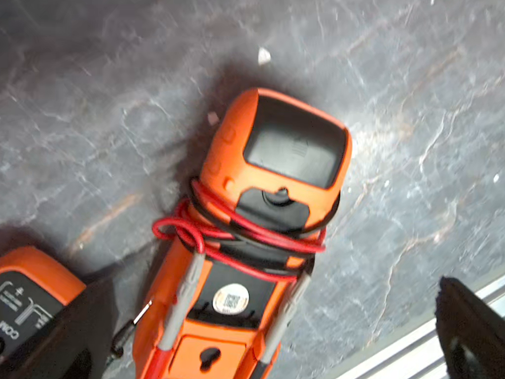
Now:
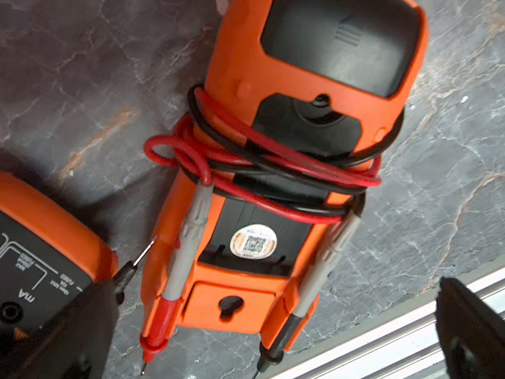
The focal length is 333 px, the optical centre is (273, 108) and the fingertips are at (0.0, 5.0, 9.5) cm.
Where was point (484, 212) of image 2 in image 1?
[409, 273]
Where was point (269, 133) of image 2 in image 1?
[245, 215]
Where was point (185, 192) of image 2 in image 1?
[182, 259]
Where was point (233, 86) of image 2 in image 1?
[222, 182]
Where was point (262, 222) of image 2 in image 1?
[238, 282]
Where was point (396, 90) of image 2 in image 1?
[332, 183]
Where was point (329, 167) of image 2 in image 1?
[288, 238]
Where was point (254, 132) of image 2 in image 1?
[236, 214]
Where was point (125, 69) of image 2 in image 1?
[135, 163]
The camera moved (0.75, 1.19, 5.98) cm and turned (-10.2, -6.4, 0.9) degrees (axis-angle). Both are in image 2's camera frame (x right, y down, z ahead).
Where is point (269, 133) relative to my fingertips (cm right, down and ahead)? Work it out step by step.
Same point in image 1: (245, 215)
Lens distortion: small, but non-square pixels can throw off triangulation
Depth by eye ≈ 11.8 cm
Right of the camera = (x - centre x) · depth / focal length = (269 - 273) · 11.8 / 333 = -0.1 cm
Down from the camera = (y - centre y) · depth / focal length = (133 - 108) · 11.8 / 333 = 0.9 cm
Offset = (right, down, depth) - fingertips = (-0.1, 0.9, 11.8) - (0.0, 5.0, 9.5) = (-0.1, -4.1, 2.3) cm
If I closed now, would that point be between the fingertips? no
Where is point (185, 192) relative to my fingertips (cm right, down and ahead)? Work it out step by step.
Same point in image 1: (182, 259)
Lens distortion: small
Corrected for the turn = (182, 259) rotated by (10.2, 6.4, -0.9) degrees = (227, 191)
Parallax in x = 227 - 185 = 42 px
Pixels from centre = 227 - 273 = -46 px
Depth = (focal length · move right - pixels from centre · move ahead) / parallax = (333 · 0.75 - (-46) · 5.98) / 42 = (249.75 - (-275.08)) / 42 = 524.83 / 42 = 12.5 cm
Right of the camera ≈ -3.3 cm
Down from the camera ≈ 3.0 cm
Offset = (right, down, depth) - fingertips = (-3.3, 3.0, 12.5) - (0.0, 5.0, 9.5) = (-3.3, -2.0, 3.0) cm
If I closed now, would that point be between the fingertips? no
